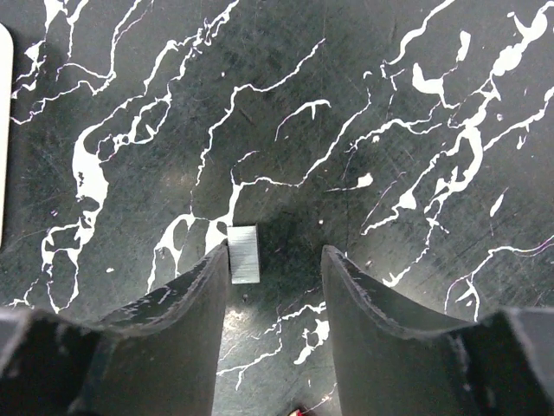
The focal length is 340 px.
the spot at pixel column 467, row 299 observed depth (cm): 15.5
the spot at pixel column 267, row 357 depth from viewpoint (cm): 16.1
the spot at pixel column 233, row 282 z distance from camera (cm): 15.4
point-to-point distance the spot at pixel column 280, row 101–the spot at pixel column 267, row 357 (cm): 11.8
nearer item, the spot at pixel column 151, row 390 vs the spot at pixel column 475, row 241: spot at pixel column 151, row 390
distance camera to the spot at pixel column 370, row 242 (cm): 15.2
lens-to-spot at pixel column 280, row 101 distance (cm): 14.4
